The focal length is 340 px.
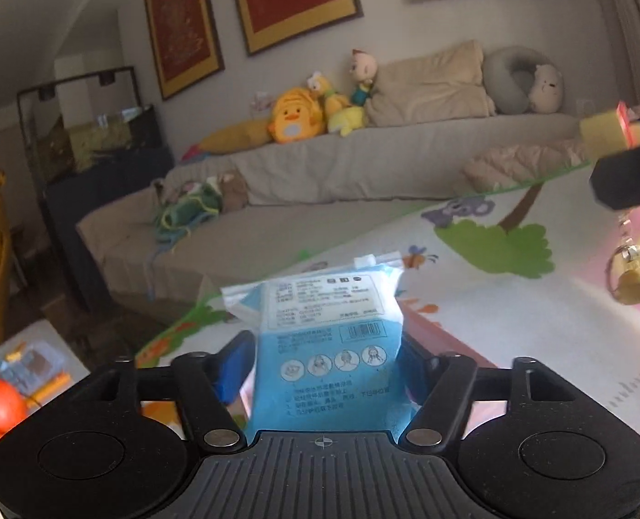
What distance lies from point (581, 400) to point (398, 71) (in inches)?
54.34

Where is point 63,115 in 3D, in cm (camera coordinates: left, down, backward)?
(193.0, -107.6, -187.8)

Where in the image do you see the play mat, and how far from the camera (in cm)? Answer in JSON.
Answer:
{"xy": [527, 310], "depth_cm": 39.6}

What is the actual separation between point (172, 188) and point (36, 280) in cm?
248.4

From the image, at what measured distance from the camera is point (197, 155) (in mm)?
1822

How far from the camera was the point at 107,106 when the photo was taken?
214.2 cm

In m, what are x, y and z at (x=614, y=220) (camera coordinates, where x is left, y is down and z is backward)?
(-0.495, -0.064, -0.416)

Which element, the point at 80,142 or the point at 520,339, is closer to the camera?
the point at 520,339

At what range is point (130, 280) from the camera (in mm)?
1493

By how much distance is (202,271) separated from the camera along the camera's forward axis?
42.49 inches

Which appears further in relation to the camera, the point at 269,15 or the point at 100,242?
the point at 100,242

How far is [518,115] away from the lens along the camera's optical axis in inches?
36.86

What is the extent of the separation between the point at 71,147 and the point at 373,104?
6.638ft

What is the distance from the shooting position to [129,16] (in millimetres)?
1933

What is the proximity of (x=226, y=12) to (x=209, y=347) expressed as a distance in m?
1.88

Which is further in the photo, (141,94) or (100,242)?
(141,94)

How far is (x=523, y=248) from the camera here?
0.53 metres

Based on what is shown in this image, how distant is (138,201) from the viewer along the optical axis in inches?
74.43
